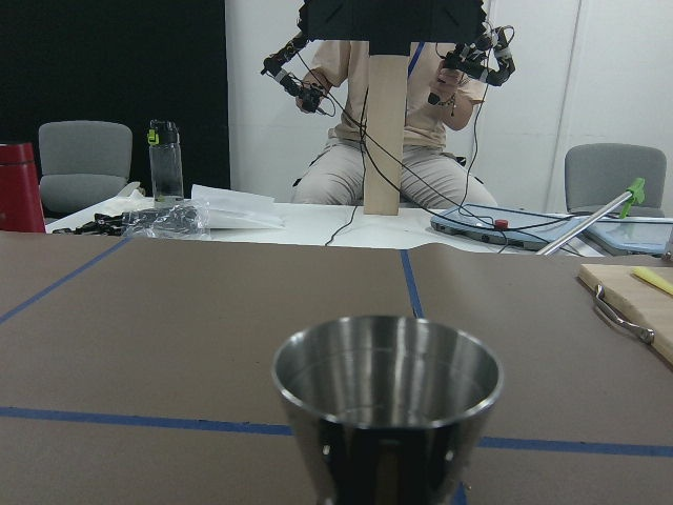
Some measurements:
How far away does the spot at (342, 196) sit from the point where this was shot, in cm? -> around 146.2 centimeters
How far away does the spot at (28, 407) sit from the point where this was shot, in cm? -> around 34.5 centimeters
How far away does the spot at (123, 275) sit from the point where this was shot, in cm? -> around 58.2 centimeters
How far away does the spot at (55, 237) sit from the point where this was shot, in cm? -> around 71.6 centimeters
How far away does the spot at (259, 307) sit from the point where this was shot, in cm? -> around 50.8 centimeters
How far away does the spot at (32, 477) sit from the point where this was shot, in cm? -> around 28.4 centimeters
